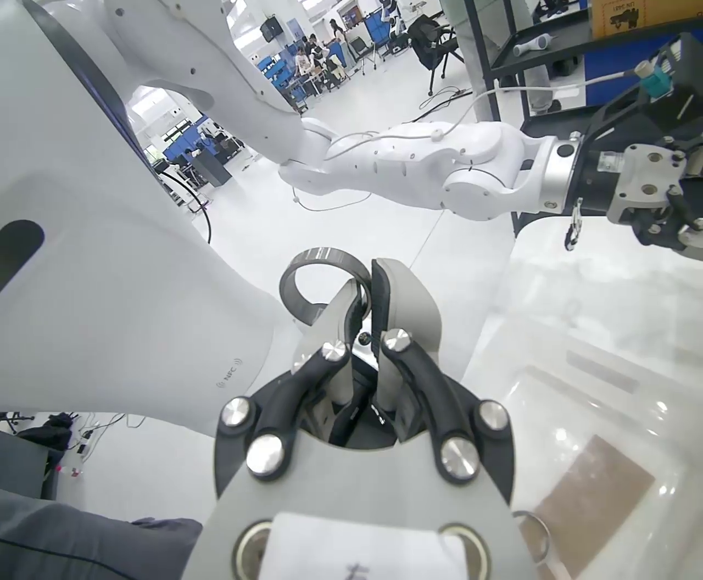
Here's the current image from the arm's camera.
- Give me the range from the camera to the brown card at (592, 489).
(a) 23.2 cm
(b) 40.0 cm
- (a) 23.2 cm
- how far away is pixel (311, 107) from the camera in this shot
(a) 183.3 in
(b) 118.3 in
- (a) 183.3 in
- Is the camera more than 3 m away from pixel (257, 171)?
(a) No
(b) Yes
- (b) Yes
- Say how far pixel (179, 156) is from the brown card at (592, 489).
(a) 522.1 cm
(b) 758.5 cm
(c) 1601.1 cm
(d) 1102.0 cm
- (a) 522.1 cm
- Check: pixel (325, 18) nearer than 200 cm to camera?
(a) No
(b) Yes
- (a) No
